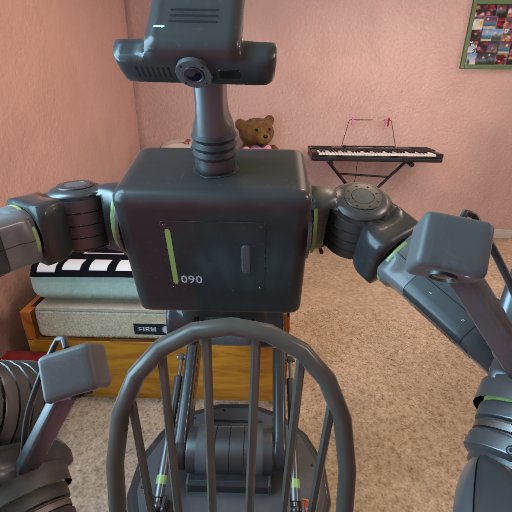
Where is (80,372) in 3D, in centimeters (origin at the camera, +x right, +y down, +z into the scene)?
(-8.3, 5.5, 17.7)

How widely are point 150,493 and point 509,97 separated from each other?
3504 mm

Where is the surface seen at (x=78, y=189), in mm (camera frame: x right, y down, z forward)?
(-270, -101, 571)

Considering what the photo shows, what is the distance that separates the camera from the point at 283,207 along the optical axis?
0.53 meters

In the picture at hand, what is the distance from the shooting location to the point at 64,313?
1.41 meters

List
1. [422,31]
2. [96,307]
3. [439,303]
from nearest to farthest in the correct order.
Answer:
[439,303]
[96,307]
[422,31]

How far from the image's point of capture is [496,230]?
3.30m

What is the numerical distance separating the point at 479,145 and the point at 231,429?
3.08 metres

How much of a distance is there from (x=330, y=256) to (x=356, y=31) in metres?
1.65

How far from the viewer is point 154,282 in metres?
0.62

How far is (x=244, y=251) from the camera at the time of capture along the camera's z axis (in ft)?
1.87

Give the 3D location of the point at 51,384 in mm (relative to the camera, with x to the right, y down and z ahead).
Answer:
(-96, 60, 176)

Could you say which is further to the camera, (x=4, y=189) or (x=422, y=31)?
(x=422, y=31)

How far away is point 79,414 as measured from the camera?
148.0 centimetres

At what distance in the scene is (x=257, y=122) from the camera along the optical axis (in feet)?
8.96

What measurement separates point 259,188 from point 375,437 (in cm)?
124.1

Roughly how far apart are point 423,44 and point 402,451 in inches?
108.01

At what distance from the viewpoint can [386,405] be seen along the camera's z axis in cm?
154.0

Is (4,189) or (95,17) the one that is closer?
(4,189)

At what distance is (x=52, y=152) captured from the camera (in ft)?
5.96

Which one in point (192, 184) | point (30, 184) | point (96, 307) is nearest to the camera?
point (192, 184)

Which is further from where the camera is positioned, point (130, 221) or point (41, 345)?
point (41, 345)

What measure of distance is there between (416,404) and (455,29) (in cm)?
264.4
